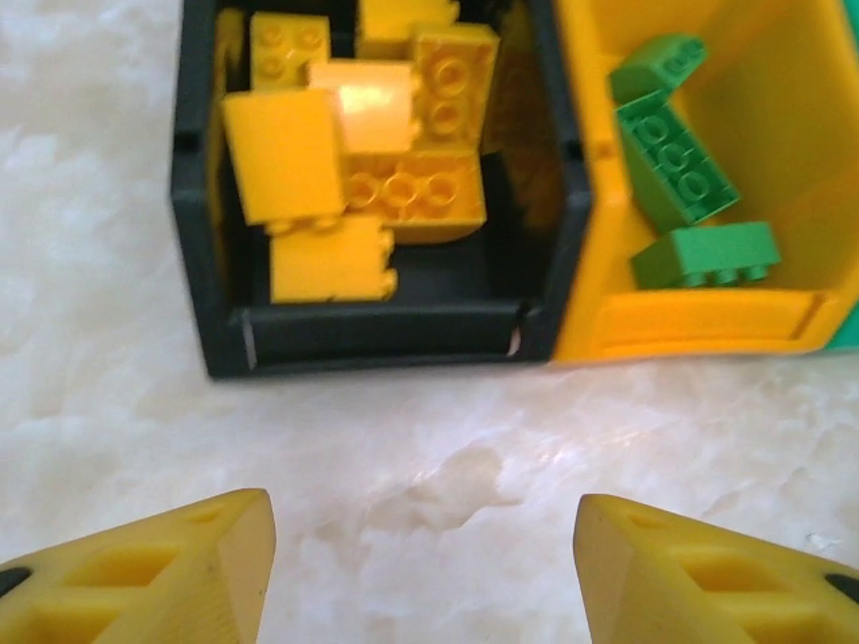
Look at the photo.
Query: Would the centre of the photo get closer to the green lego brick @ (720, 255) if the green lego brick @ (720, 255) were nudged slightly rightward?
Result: no
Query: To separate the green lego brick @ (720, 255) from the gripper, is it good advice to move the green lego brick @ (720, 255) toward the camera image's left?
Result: no
